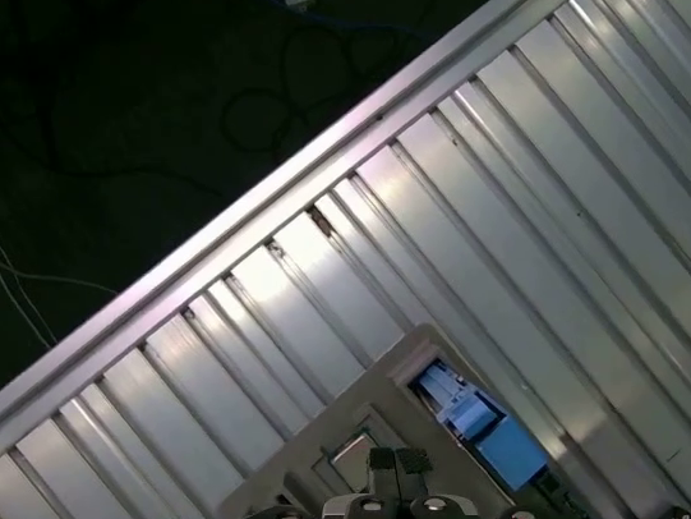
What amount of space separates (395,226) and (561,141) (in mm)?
146

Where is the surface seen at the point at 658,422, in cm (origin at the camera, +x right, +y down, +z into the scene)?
(23.9, 12.4, 37.2)

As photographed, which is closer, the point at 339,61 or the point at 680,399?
the point at 680,399

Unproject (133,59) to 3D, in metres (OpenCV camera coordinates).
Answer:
(-0.505, -0.476, 1.232)

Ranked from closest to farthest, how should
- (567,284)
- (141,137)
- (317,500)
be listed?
(317,500)
(567,284)
(141,137)

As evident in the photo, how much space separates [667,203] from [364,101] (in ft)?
0.813

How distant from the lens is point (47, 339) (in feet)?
3.911

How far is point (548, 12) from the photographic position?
393 mm

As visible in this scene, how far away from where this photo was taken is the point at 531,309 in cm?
38.1

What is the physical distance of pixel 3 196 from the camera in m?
1.214

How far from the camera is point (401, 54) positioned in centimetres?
125.6

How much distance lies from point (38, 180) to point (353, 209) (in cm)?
111.5

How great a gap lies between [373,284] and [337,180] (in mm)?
83

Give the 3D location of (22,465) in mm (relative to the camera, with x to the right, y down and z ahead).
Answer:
(-237, 152, 371)

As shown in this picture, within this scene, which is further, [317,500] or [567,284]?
[567,284]

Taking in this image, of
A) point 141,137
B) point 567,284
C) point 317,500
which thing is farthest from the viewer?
point 141,137

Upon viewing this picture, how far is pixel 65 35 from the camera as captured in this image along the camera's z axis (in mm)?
1229

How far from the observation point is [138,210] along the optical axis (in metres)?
1.214

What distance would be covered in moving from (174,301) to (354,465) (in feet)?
0.580

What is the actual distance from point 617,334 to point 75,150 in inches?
48.54

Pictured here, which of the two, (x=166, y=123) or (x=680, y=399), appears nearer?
(x=680, y=399)

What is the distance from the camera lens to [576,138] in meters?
0.389

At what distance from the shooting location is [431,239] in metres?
0.382
